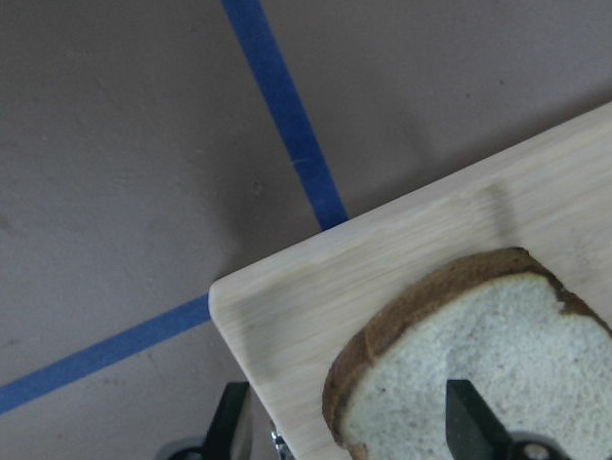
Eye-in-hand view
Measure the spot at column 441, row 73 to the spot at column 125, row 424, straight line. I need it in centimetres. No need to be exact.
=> 17 cm
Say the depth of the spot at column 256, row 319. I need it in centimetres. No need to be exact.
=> The camera is 16 cm from the spot at column 256, row 319.
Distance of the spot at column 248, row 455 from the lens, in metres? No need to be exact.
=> Somewhere near 0.16 m.
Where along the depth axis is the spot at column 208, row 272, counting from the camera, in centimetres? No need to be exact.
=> The spot at column 208, row 272 sits about 16 cm away.
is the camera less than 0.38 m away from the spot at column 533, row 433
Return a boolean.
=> true
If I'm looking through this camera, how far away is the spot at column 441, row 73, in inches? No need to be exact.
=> 6 in from the camera.
